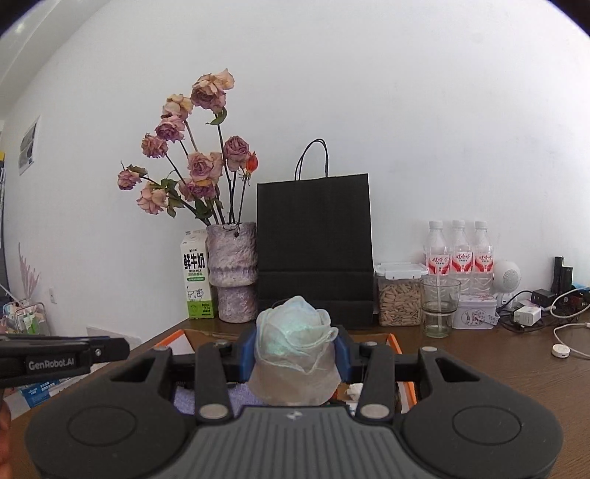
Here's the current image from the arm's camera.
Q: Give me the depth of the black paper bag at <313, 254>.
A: 58.3 cm.
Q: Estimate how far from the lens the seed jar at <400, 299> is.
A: 54.9 cm.
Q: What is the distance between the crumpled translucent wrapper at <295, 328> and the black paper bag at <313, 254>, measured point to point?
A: 46.3 cm.
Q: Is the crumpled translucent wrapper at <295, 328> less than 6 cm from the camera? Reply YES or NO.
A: NO.
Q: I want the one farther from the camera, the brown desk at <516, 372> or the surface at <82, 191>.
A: The surface at <82, 191>.
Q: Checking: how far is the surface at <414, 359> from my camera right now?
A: 8.9 cm.
